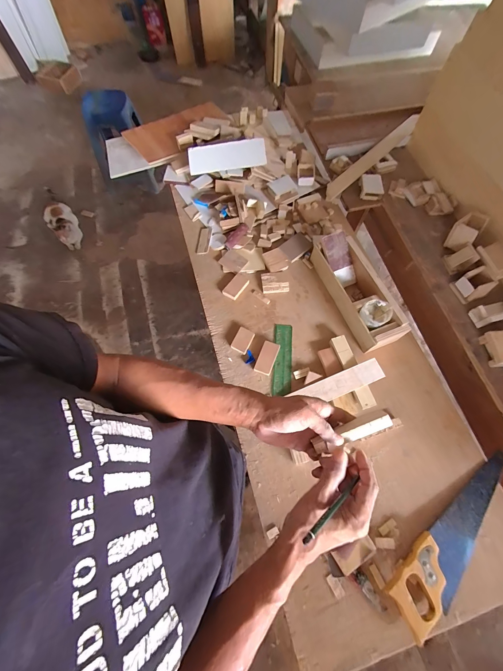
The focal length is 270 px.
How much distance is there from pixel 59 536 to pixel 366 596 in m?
0.619

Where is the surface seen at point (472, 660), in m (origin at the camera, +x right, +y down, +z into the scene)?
(0.907, 1.329, 1.117)

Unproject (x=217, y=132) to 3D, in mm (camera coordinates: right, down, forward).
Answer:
(-113, -699, 923)

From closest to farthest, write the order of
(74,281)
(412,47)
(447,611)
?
(447,611)
(412,47)
(74,281)

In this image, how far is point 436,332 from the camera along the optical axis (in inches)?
35.95

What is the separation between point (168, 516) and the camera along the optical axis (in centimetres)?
28.0

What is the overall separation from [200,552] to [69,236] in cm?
181.4

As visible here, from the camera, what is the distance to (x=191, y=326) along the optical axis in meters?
1.570

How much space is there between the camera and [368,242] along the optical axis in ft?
5.791

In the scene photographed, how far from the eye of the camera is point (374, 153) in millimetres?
894

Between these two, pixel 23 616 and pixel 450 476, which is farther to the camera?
pixel 450 476

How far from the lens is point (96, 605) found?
181mm

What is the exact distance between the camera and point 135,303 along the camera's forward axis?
62.07 inches

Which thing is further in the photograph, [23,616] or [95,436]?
[95,436]

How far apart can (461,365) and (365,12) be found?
1.223 m

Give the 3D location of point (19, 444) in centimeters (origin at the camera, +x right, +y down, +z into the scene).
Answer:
(-14.6, 6.8, 17.7)

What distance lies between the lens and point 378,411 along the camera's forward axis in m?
0.664

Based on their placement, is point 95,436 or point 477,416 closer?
point 95,436

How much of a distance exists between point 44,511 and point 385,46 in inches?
65.38

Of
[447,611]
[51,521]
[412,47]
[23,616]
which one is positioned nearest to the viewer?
[23,616]

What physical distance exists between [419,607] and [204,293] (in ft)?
2.696

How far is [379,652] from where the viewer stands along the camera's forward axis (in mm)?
502

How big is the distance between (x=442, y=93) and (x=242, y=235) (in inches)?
29.22
